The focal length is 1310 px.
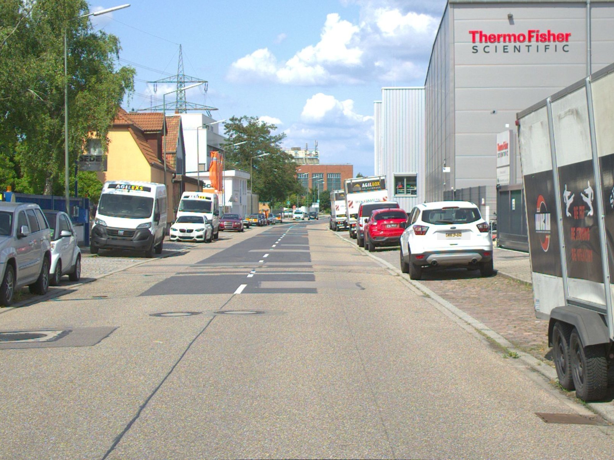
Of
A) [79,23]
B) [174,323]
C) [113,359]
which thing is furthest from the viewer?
[79,23]

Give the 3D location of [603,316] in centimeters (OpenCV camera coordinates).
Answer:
(246, 71, 1088)

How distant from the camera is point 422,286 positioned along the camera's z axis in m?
27.4

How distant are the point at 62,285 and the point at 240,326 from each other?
10633mm

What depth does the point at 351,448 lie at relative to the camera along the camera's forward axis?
8.70 metres

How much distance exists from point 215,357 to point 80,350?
2.01 m

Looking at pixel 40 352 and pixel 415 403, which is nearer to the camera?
pixel 415 403

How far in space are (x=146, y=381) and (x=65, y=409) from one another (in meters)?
1.51

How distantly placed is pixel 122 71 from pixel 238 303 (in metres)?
30.2

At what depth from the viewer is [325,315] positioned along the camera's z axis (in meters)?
19.3

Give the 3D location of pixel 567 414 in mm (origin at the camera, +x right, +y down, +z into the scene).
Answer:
(2068, 1459, 10418)

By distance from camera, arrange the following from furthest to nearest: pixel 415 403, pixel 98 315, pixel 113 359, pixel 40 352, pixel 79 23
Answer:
pixel 79 23 → pixel 98 315 → pixel 40 352 → pixel 113 359 → pixel 415 403

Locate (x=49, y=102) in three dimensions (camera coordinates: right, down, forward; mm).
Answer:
(-8166, -4005, 41744)

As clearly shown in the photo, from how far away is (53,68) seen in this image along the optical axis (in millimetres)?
40766

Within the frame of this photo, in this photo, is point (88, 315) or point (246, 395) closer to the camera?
point (246, 395)

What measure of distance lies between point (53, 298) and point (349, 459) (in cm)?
1604

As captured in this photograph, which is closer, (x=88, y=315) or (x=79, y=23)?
(x=88, y=315)

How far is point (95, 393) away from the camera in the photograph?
441 inches

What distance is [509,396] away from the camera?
37.6 ft

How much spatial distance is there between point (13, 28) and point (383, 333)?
26.6 meters

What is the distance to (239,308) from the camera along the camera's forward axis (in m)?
20.2

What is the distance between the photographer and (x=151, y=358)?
13775 millimetres

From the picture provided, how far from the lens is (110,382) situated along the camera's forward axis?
12.0 meters
